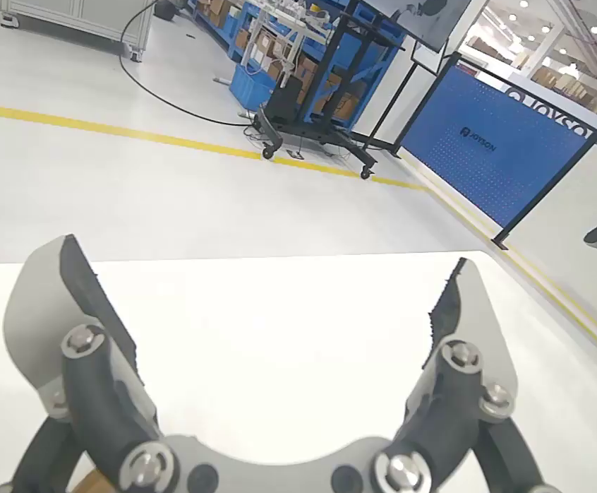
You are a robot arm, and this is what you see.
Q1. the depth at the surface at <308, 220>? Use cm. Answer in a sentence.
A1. The surface at <308, 220> sits 187.0 centimetres from the camera.

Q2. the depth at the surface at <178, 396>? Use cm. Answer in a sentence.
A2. The surface at <178, 396> sits 23.4 centimetres from the camera.

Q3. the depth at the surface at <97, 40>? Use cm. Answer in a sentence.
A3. The surface at <97, 40> sits 259.4 centimetres from the camera.

